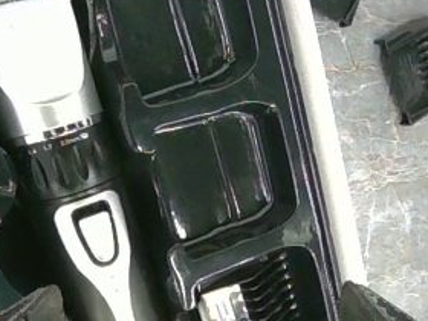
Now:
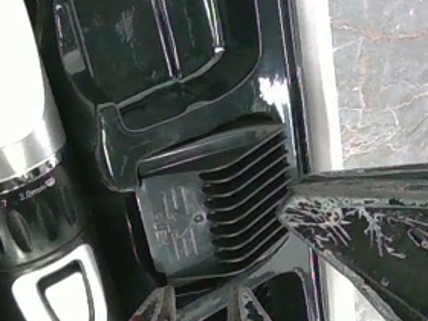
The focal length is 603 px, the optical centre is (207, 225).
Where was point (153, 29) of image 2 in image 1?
[176, 41]
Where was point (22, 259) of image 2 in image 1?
[61, 192]
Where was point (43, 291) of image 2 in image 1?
[77, 221]
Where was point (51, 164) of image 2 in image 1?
[85, 122]
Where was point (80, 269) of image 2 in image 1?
[107, 209]
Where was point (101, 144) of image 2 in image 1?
[125, 112]
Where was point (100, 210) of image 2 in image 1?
[129, 173]
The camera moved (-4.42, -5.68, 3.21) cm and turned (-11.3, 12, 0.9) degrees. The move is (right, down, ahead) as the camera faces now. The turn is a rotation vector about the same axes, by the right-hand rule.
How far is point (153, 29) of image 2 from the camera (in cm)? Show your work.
Match in image 1: (176, 41)
Lens distortion: small
Corrected for the turn = (176, 41) rotated by (11.3, -12, -0.9) degrees = (33, -108)
Disparity in y = -108 - 29 = -137 px
Pixels from centre = -108 - 225 = -333 px
Depth = (focal length × move down - pixels from centre × move ahead) / disparity = (603 × (-5.68) - (-333) × 3.21) / (-137) = (-3425.04 - (-1068.93)) / (-137) = -2356.11 / (-137) = 17.2 cm
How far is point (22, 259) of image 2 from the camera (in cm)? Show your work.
Match in image 1: (61, 192)
Lens distortion: small
Corrected for the turn = (61, 192) rotated by (11.3, -12, -0.9) degrees = (-91, 65)
Disparity in y = 65 - 259 = -194 px
Pixels from centre = 65 - 225 = -160 px
Depth = (focal length × move down - pixels from centre × move ahead) / disparity = (603 × (-5.68) - (-160) × 3.21) / (-194) = (-3425.04 - (-513.6)) / (-194) = -2911.44 / (-194) = 15.0 cm
